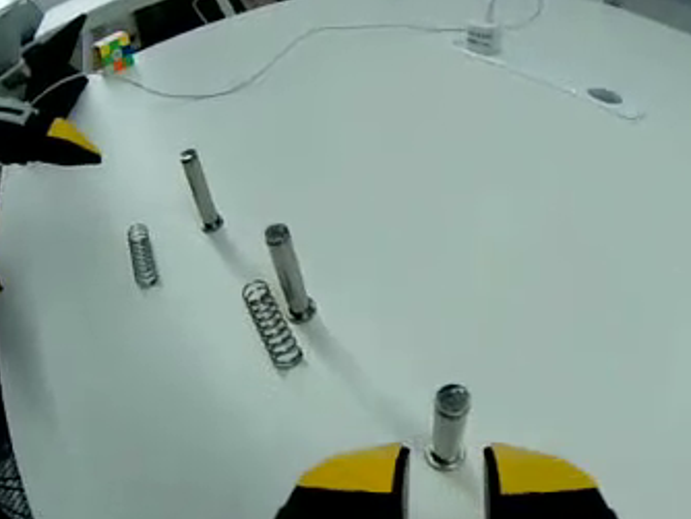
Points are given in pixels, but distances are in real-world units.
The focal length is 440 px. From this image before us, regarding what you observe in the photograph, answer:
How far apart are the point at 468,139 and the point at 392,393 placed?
229 mm

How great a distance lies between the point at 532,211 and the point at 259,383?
0.200 meters

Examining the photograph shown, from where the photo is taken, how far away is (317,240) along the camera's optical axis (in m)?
0.271

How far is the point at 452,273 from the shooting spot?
239 millimetres

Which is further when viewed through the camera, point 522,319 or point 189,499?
point 522,319

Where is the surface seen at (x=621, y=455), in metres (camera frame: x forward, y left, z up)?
(0.151, -0.116, -0.091)

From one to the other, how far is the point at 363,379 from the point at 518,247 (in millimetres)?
125

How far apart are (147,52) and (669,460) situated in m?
0.848

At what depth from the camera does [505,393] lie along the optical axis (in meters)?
0.185

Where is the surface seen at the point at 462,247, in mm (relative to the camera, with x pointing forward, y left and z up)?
(253, -69, 7)

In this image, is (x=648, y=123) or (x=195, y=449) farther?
(x=648, y=123)

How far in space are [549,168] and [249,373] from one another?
0.254 metres

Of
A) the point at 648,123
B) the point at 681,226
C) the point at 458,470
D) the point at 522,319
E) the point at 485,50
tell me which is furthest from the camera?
the point at 485,50

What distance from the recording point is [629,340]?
190 mm

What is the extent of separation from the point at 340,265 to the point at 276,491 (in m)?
0.132

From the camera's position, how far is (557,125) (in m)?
0.347

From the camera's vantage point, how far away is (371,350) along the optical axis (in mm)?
212

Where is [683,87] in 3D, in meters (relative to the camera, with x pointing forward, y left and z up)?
(0.410, -0.429, 0.229)

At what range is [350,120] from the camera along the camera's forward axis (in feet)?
1.235

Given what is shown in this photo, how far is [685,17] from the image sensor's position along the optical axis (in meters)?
0.645

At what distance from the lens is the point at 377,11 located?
0.657 m

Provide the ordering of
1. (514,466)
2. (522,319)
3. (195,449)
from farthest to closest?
(522,319) > (195,449) > (514,466)

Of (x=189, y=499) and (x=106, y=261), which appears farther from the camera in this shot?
(x=106, y=261)
